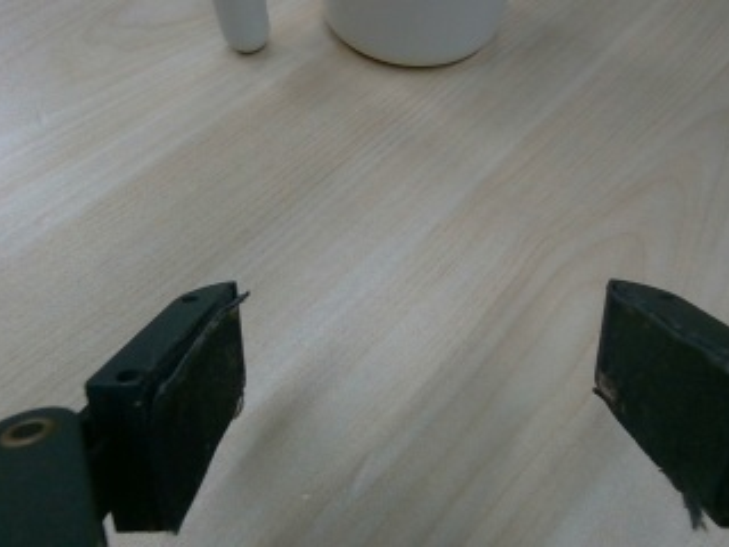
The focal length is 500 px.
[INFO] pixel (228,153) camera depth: 6.4 inches
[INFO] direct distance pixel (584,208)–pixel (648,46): 3.8 inches
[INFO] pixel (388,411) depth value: 4.8 inches
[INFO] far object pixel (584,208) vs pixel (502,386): pixel (584,208)
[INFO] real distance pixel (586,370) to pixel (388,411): 2.1 inches
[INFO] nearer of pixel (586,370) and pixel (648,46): pixel (586,370)
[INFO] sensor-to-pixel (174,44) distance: 7.5 inches
